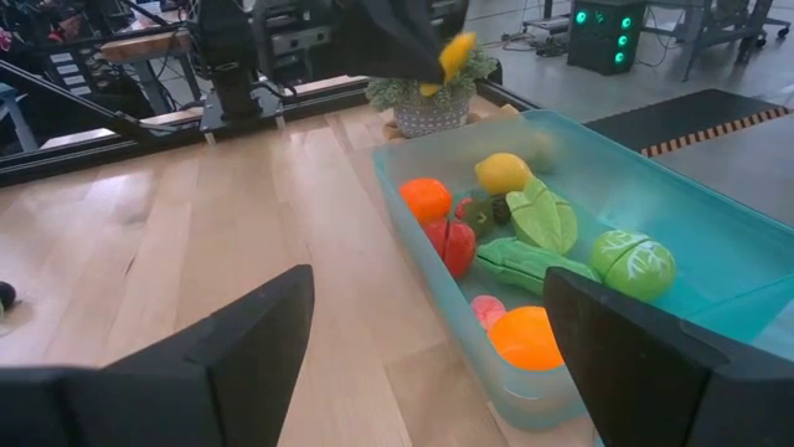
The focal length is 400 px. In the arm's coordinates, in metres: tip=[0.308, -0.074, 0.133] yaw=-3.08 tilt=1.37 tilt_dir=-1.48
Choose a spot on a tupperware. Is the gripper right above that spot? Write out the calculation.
Tupperware: at (695, 211)
Going straight down, the gripper lands: below the image
Error right in the image ≈ 0.187 m
Error up in the image ≈ 0.157 m
Image right, in the arm's axes = (cos(yaw), sin(yaw)) = (cos(-3.08), sin(-3.08)) = (-0.998, -0.062)
Image up, in the arm's axes = (-sin(yaw), cos(yaw)) = (0.062, -0.998)
Move = error right × image right + error up × image up = 0.187 × (-0.998, -0.062) + 0.157 × (0.062, -0.998) = (-0.177, -0.168) m
New position = tip + move = (0.308, -0.074) + (-0.177, -0.168) = (0.131, -0.242) m
Length of the move = √((-0.177)² + (-0.168)²) = 0.244 m
Lined up (within 0.02 m)? 0.244 ≥ 0.02, so no
